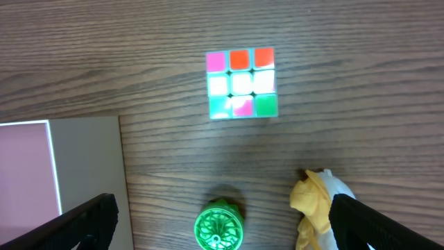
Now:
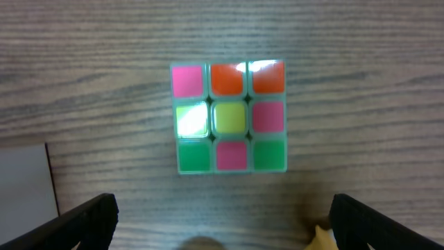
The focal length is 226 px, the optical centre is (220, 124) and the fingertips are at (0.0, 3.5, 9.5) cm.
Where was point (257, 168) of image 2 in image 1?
[258, 114]
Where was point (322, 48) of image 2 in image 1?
[308, 44]
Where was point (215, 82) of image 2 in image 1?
[232, 61]
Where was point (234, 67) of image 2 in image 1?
[244, 52]
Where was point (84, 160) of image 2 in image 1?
[143, 127]
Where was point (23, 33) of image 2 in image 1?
[109, 43]
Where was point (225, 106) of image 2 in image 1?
[238, 76]
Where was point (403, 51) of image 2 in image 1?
[368, 44]
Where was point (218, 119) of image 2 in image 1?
[234, 84]
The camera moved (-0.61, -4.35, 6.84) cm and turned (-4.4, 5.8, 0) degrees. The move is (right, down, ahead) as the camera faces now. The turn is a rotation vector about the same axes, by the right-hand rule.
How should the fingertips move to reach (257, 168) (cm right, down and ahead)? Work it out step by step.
In image 1: (258, 114)
Lens distortion: small
Without the rotation = (258, 114) rotated by (4.4, -5.8, 0) degrees = (235, 97)
Shift in y = 97 - 168 = -71 px
Pixels from centre = 97 - 124 = -27 px
Depth = (focal length * move down - pixels from centre * move ahead) / shift = (226 * (-4.35) - (-27) * 6.84) / (-71) = (-983.1 - (-184.68)) / (-71) = -798.42 / (-71) = 11.2 cm
Right of the camera = (x - centre x) * depth / focal length = (257 - 220) * 11.2 / 226 = 1.8 cm
Down from the camera = (y - centre y) * depth / focal length = (168 - 124) * 11.2 / 226 = 2.2 cm
Offset = (right, down, depth) - fingertips = (1.8, 2.2, 11.2) - (0.0, 3.5, 9.5) = (1.8, -1.3, 1.7) cm
Would the fingertips close on that exact spot? no
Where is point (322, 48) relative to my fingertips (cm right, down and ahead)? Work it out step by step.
In image 1: (308, 44)
Lens distortion: small
Without the rotation = (308, 44) rotated by (4.4, -5.8, 0) degrees = (285, 27)
Shift in x = 285 - 322 = -37 px
Pixels from centre = 285 - 220 = 65 px
Depth = (focal length * move right - pixels from centre * move ahead) / shift = (226 * (-0.61) - 65 * 6.84) / (-37) = (-137.86 - 444.6) / (-37) = -582.46 / (-37) = 15.7 cm
Right of the camera ~ 7.3 cm
Down from the camera ~ -5.4 cm
Offset = (right, down, depth) - fingertips = (7.3, -5.4, 15.7) - (0.0, 3.5, 9.5) = (7.3, -8.9, 6.2) cm
Would the fingertips close on that exact spot? no
